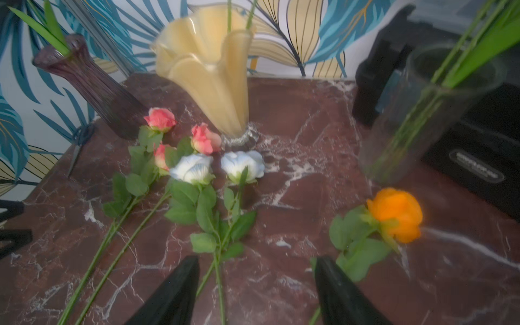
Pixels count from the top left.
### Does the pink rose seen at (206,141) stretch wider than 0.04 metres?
Yes

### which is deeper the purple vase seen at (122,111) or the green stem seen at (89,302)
The purple vase

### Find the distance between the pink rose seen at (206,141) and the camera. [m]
Roughly 0.399 metres

